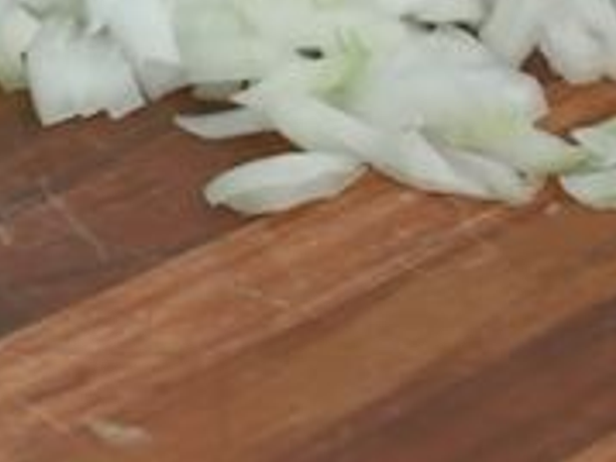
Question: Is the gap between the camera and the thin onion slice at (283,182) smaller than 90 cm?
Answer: Yep

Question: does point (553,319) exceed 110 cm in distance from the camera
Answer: Nope

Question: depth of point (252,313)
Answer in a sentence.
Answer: I'd say 59.8 cm.

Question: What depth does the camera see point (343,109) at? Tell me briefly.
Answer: Maybe 63.0 cm.

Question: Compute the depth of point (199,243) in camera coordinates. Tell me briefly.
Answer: Estimated at 60.9 cm.

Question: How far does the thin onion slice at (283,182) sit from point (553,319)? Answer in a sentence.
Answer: They're about 4.4 cm apart.

